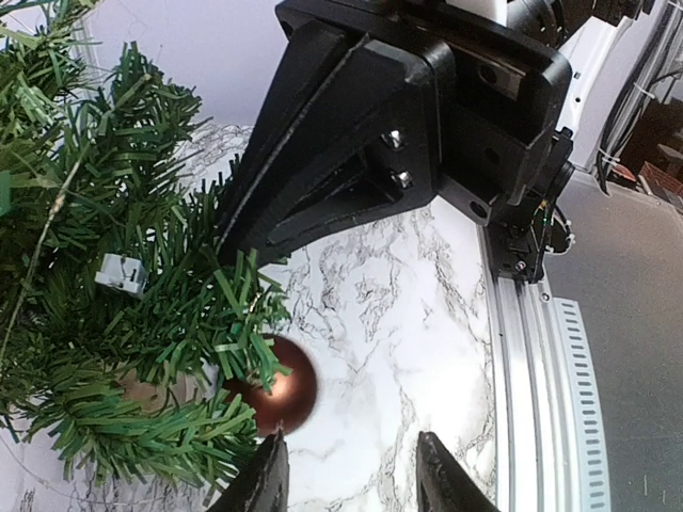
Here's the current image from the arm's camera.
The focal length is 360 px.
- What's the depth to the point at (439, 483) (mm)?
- 66 millimetres
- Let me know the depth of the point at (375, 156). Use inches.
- 4.5 inches
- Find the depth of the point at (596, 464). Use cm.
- 24.7 centimetres
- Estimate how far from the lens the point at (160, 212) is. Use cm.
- 14.6 centimetres
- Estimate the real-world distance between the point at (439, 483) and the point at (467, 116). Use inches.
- 3.7 inches
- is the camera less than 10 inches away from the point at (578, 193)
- No
